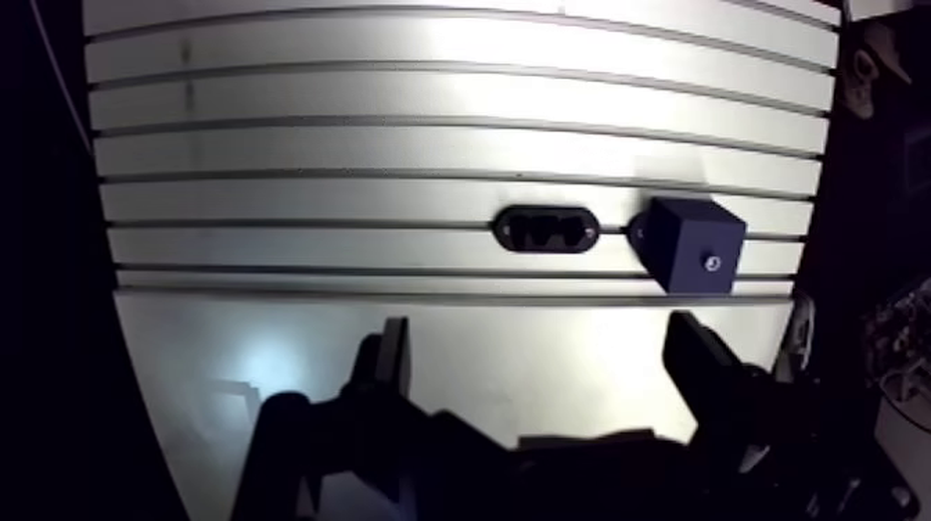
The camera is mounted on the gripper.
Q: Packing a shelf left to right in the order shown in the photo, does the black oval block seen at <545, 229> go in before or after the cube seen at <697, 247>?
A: Before
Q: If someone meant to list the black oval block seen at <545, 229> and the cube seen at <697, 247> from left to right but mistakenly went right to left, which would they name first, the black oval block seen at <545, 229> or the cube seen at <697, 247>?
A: The cube
